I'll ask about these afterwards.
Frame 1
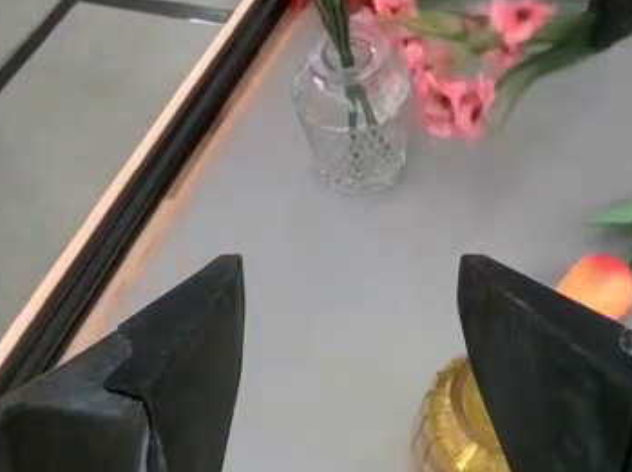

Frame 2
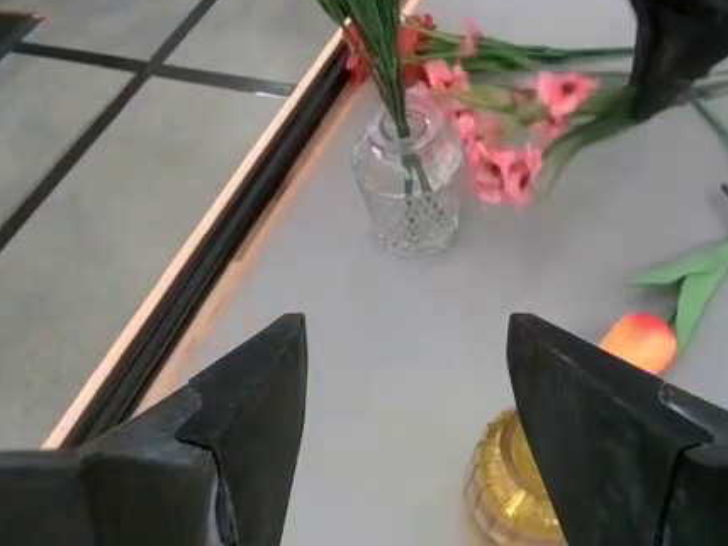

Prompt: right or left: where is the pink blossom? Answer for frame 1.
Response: Right

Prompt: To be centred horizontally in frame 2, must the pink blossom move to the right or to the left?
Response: Left

